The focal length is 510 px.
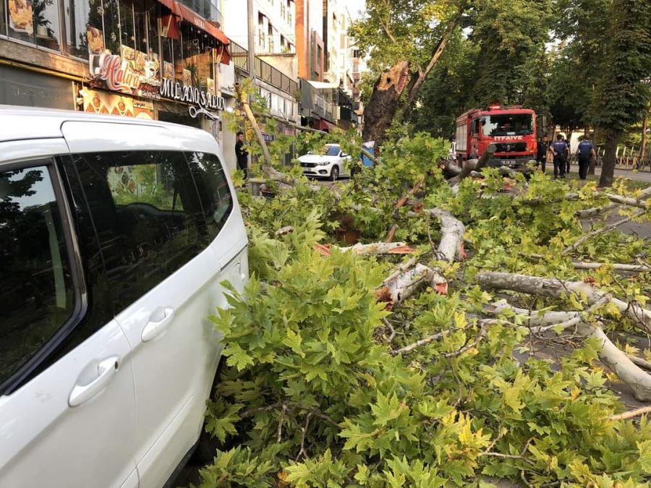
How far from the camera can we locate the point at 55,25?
11.9m

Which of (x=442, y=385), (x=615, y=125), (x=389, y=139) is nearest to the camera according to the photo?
(x=442, y=385)

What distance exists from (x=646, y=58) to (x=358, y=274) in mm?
17450

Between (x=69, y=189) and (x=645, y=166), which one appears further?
(x=645, y=166)

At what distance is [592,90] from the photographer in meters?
19.2

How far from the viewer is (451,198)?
21.2 ft

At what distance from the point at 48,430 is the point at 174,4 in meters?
17.1

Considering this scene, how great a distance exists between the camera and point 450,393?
257cm

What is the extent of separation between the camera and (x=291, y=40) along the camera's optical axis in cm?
3781

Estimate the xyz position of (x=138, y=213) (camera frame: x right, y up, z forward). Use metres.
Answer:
(-0.76, 0.12, 2.05)

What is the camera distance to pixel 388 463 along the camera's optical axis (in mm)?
2045

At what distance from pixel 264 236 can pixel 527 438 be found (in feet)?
7.51

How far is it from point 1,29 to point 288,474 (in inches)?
448

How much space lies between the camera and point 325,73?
5647cm

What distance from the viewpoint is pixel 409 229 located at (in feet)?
21.4

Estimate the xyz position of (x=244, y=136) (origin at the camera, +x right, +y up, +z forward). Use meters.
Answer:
(-1.16, 1.55, 7.30)

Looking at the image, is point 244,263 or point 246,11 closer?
point 244,263

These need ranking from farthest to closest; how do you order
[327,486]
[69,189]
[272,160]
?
[272,160]
[327,486]
[69,189]

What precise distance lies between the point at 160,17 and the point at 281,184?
11.9 m

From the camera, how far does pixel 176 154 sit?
8.33 ft

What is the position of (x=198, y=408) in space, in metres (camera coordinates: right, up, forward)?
(-0.58, -0.75, 2.32)

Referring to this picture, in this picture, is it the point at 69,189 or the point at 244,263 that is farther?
the point at 244,263

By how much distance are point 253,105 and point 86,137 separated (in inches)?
224
